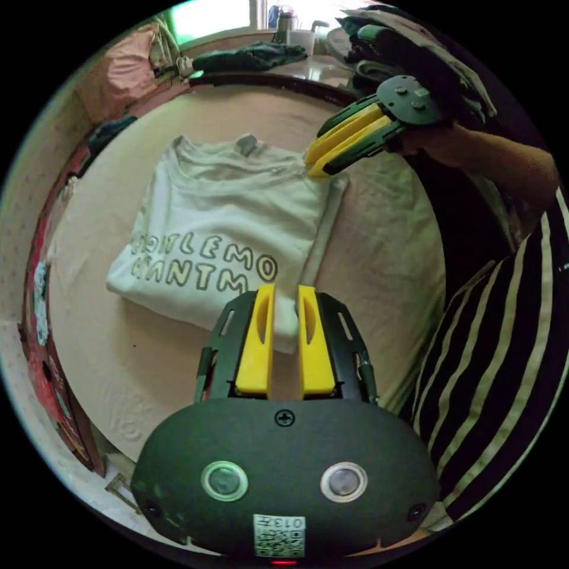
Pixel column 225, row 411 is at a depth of 4.5 centimetres.
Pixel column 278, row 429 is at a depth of 4.2 centimetres.
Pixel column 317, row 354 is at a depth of 7.4 centimetres.
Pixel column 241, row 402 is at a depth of 4.8 centimetres.
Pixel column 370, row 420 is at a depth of 4.2 centimetres.
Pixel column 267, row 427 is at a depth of 4.2 centimetres.
